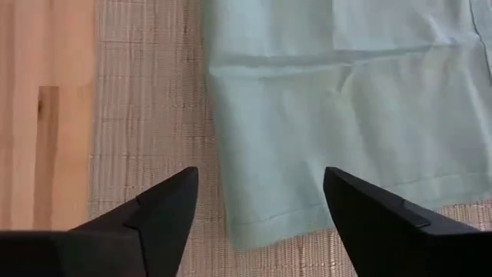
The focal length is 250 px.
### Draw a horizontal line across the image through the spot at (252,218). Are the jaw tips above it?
yes

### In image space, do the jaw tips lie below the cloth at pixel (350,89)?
yes

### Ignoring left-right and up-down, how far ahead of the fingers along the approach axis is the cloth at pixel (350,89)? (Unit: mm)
89

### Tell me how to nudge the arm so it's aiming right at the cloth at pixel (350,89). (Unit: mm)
right 66, up 26

